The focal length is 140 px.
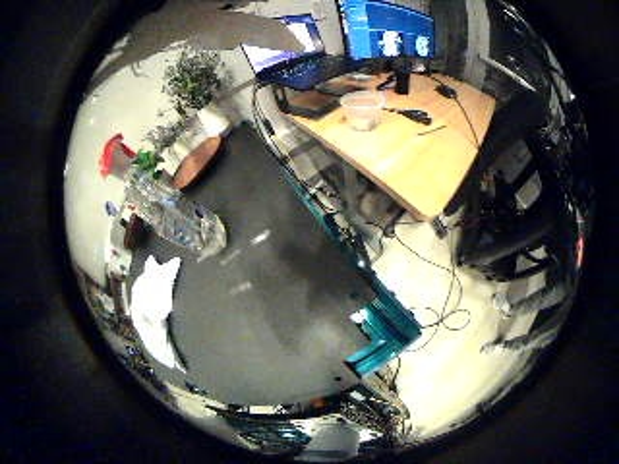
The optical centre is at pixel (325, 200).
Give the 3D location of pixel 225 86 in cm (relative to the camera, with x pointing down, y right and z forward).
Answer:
(-48.0, -45.6, 43.9)

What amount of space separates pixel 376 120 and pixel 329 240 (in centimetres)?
32.0

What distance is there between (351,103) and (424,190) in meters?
0.302

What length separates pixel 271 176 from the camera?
31.5 cm

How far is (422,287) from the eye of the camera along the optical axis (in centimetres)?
73.0

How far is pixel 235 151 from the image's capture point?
1.375 feet

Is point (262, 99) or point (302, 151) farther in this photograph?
point (302, 151)

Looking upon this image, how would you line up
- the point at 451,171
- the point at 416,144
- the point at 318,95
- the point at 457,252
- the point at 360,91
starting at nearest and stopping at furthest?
the point at 451,171
the point at 416,144
the point at 360,91
the point at 318,95
the point at 457,252

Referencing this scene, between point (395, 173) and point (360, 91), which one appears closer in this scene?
point (395, 173)

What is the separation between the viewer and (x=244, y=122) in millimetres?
557

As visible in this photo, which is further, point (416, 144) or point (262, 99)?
point (262, 99)

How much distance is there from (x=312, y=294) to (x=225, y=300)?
160 millimetres

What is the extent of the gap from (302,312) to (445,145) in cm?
46.5

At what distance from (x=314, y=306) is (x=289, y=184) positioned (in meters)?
0.223

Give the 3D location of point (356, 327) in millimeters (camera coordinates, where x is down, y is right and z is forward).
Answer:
(171, 35, 144)

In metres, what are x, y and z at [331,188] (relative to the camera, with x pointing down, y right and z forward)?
(-0.061, 0.018, 1.178)

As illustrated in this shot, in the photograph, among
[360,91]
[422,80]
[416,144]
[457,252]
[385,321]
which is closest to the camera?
[385,321]

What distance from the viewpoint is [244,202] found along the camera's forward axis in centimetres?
28.8

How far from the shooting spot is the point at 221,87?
1.429ft

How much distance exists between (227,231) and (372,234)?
84.3 cm

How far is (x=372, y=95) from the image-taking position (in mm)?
352

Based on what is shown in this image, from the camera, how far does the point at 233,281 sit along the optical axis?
195 millimetres

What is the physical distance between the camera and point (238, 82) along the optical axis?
0.462 metres
